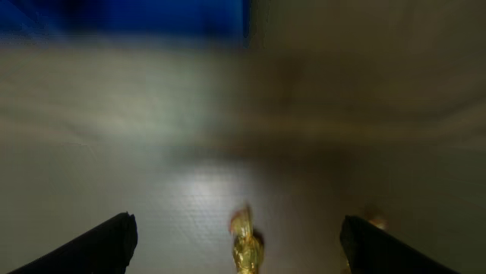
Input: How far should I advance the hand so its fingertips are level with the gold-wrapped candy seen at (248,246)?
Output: approx. 0.06m
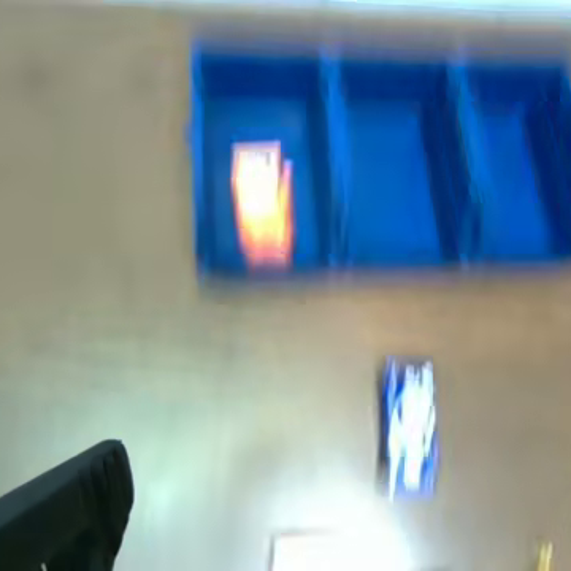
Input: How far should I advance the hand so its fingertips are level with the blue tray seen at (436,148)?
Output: approx. 0.36m
